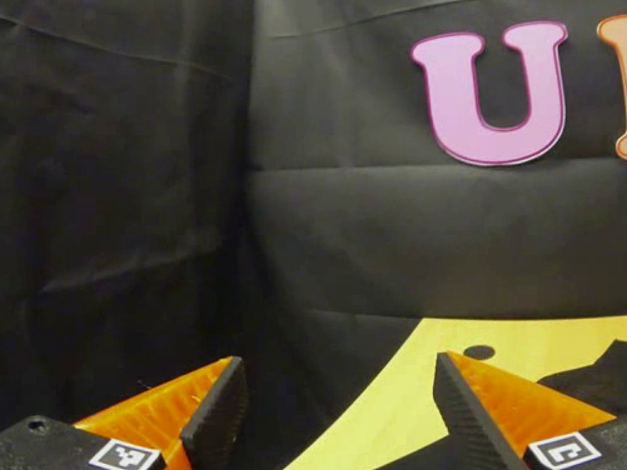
Input: Let me check the distance from the spot at pixel 178,244 to the spot at pixel 85,224.
(a) 0.326 m (b) 0.189 m (c) 0.561 m
Output: (b)
Input: Work out how far the spot at pixel 517,361 is from the camera's viewpoint.
(a) 0.345 m (b) 0.512 m
Output: (b)
Input: Based on this photo, what's the distance between the spot at pixel 555,161 and the spot at pixel 194,320?
(a) 0.704 m (b) 0.357 m (c) 0.181 m (d) 0.092 m
Output: (a)
Input: I need to know which is nearer the camera, the spot at pixel 178,244 or the spot at pixel 364,74.
(a) the spot at pixel 364,74 (b) the spot at pixel 178,244
Output: (b)
Input: Verify: the spot at pixel 555,161 has smaller depth from the camera than the spot at pixel 487,290.
(a) Yes (b) No
Output: (a)
Input: Could you estimate how far the spot at pixel 85,224 is from the camera?
(a) 0.465 m (b) 0.250 m (c) 0.072 m (d) 0.134 m
Output: (a)
Input: How far from the spot at pixel 517,361 is the spot at pixel 487,290?
(a) 0.110 m (b) 0.155 m (c) 0.219 m
Output: (c)
